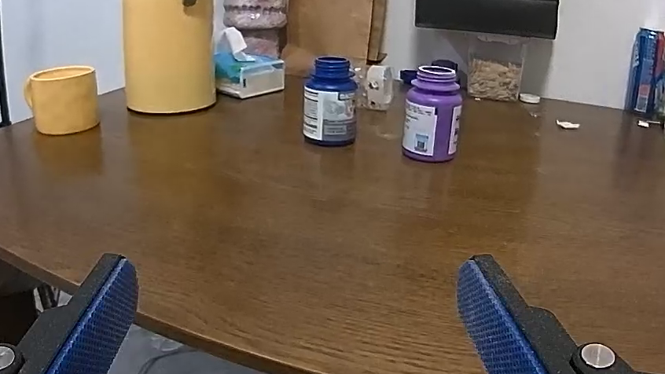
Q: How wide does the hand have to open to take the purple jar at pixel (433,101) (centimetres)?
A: 6.1 centimetres wide.
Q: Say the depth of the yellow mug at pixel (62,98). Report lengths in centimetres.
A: Somewhere near 57.1 centimetres.
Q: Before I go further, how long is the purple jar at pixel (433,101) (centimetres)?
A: 10.4 centimetres.
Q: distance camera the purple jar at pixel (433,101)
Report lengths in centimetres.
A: About 49.9 centimetres from the camera.
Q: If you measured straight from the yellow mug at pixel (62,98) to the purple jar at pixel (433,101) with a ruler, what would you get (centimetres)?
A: Approximately 45.3 centimetres.
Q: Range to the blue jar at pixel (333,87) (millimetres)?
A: I'd estimate 545 millimetres.
